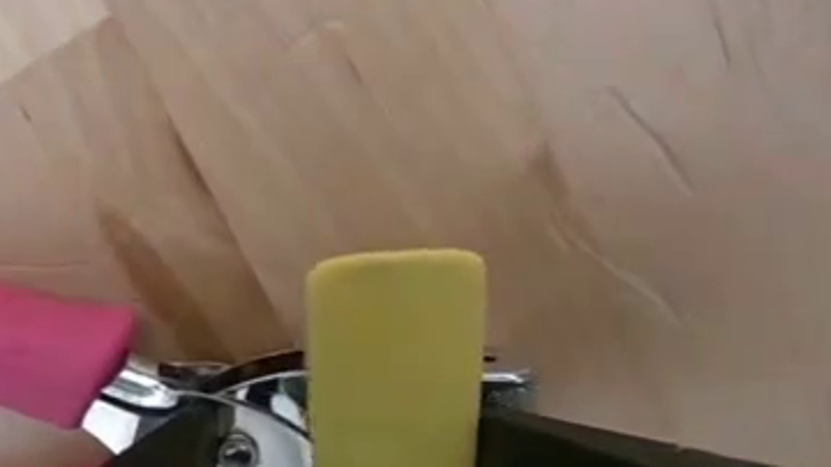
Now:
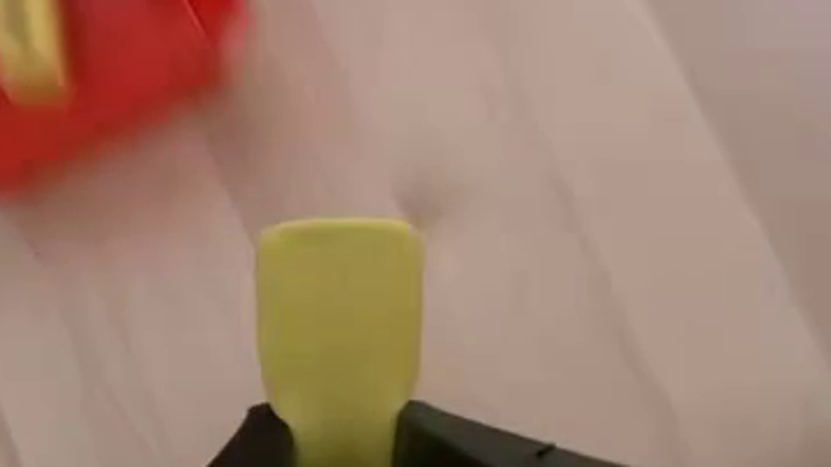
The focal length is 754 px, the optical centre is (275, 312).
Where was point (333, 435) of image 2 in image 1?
moved
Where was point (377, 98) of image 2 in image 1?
out of view
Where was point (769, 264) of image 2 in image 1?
out of view
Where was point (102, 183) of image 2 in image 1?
out of view
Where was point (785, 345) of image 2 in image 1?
out of view
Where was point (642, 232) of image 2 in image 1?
out of view
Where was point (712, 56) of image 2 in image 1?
out of view
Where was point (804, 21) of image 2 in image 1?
out of view
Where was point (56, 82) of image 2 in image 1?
out of view
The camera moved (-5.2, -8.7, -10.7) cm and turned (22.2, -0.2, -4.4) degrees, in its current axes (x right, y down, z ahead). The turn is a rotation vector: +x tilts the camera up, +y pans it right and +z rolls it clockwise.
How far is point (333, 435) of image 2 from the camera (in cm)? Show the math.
Match in image 1: it moved, so can't triangulate
Depth ≈ 9.4 cm
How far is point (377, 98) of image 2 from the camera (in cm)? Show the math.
Match in image 1: out of view, so can't triangulate
Depth ≈ 22.5 cm
